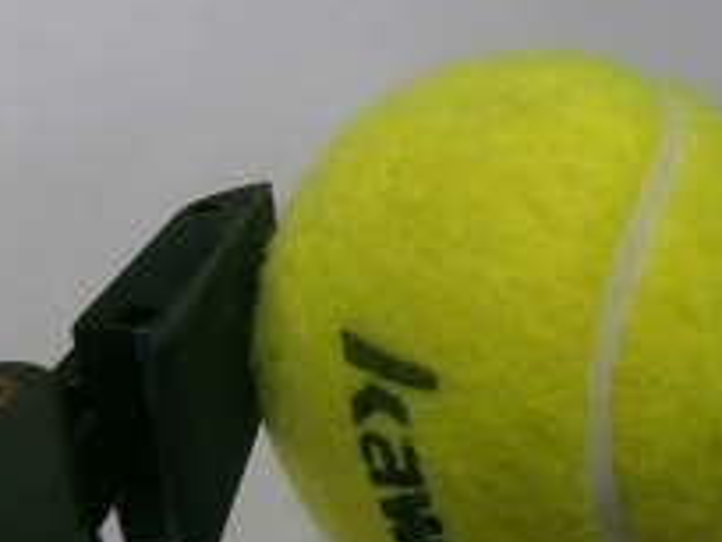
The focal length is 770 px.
* **farther of the point at (380, 93) and the point at (667, 168):** point at (380, 93)
* **range to the point at (373, 480) (centimetres):** 7.9
* **distance from camera to the point at (454, 217) (centimetres):** 7.2
* **closest between the point at (631, 317) and the point at (235, 405):** point at (631, 317)
* **lens-to-point at (412, 302) distance (centimetres):** 7.3
* **point-to-point distance the point at (380, 93)–the point at (667, 168) (centimetres):** 16.7
* **dist the point at (412, 302) to the point at (235, 405) (centimetres):** 3.1
